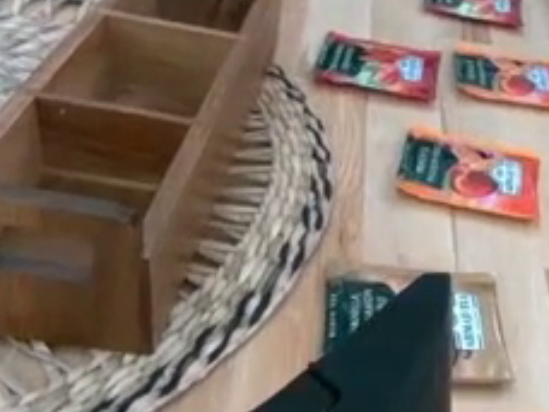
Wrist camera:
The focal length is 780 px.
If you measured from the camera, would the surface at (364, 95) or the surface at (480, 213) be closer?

the surface at (480, 213)

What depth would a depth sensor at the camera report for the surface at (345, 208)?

38.4 cm

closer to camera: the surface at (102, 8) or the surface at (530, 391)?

the surface at (530, 391)

